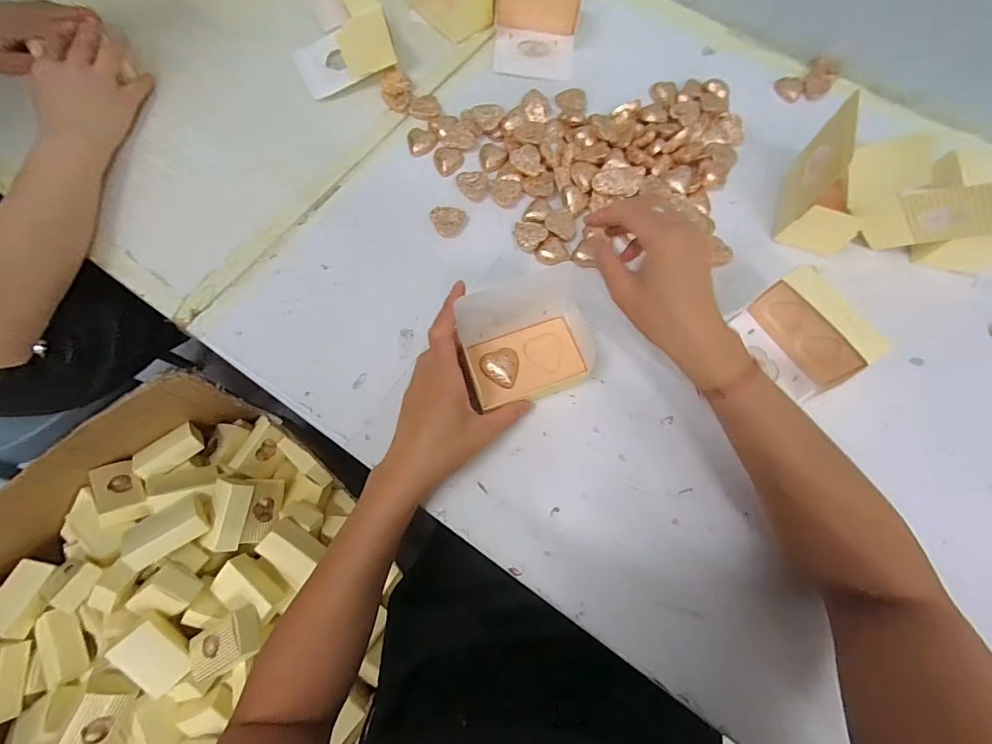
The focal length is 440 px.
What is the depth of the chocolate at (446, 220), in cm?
44.5
